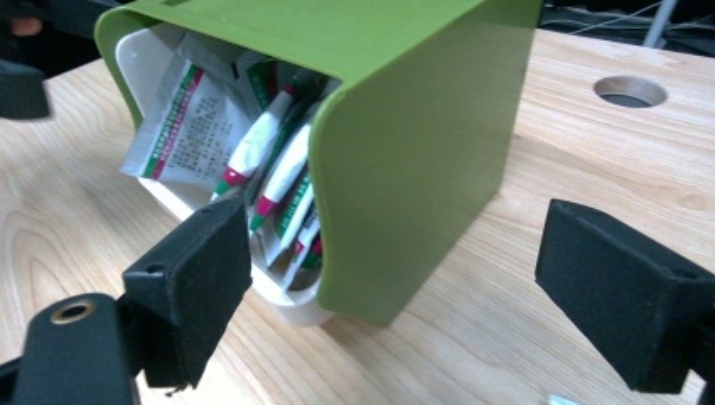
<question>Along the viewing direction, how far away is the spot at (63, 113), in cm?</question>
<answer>37.9 cm</answer>
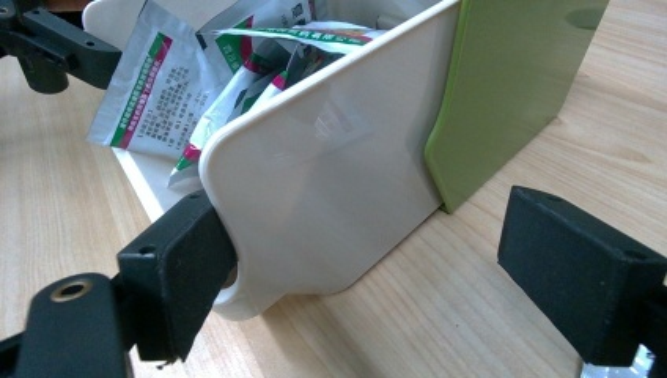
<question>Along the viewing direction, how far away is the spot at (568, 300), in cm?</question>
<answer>7.5 cm</answer>
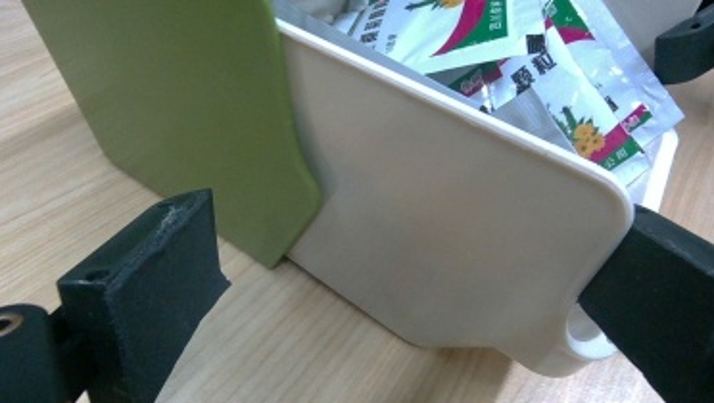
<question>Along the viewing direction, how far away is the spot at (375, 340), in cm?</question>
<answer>16.6 cm</answer>
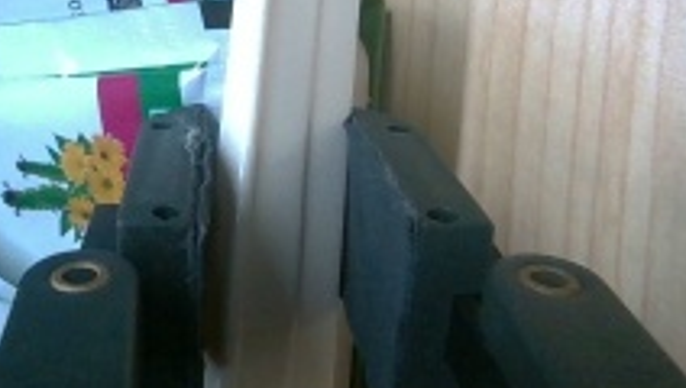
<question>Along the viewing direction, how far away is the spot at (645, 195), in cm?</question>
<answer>11.7 cm</answer>
